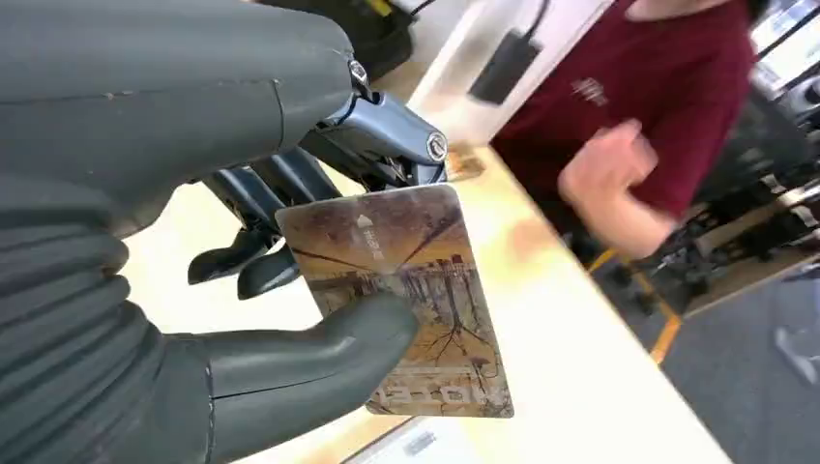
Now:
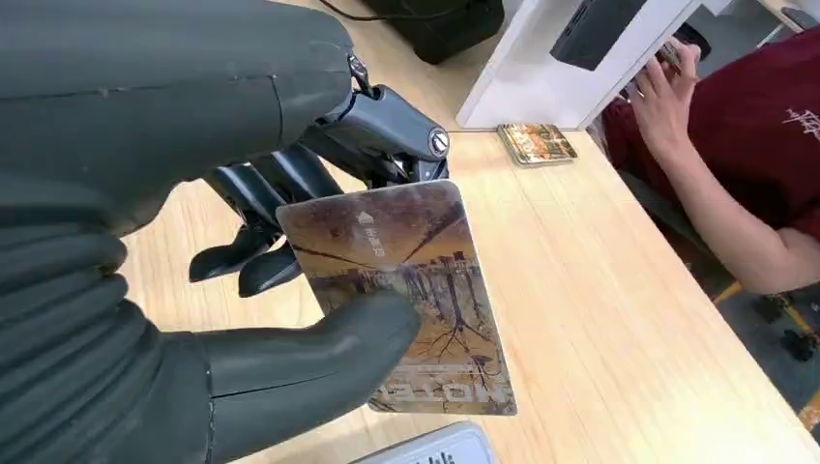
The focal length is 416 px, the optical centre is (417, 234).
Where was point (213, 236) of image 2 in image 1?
hidden
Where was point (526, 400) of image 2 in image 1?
hidden
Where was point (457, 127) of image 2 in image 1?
hidden
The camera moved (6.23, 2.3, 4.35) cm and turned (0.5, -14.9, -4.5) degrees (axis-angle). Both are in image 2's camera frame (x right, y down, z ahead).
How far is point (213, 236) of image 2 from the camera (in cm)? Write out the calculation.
Match in image 1: hidden, so can't triangulate
Estimated depth ≈ 28.3 cm
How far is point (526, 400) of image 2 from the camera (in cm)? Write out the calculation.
Match in image 1: hidden, so can't triangulate
Estimated depth ≈ 32.5 cm
